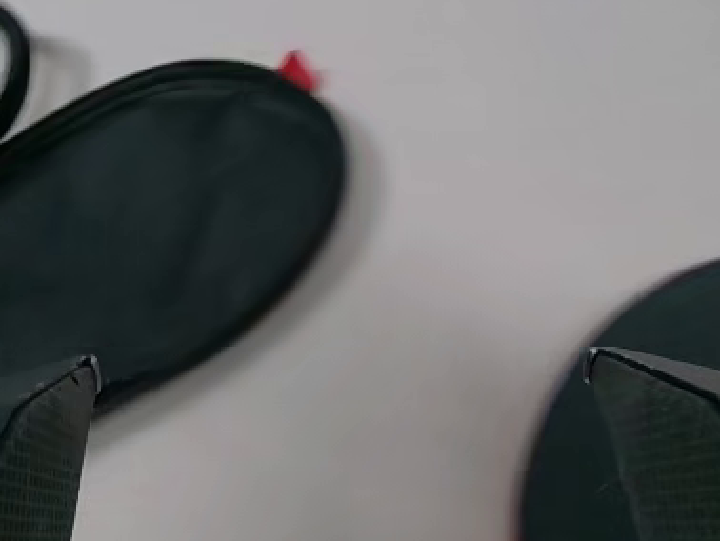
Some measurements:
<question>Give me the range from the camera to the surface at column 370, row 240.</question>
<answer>around 267 millimetres</answer>
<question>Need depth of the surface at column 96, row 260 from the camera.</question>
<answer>around 260 millimetres</answer>
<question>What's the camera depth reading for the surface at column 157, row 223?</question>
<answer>around 269 millimetres</answer>
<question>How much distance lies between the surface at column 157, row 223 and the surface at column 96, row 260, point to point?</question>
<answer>around 25 millimetres</answer>
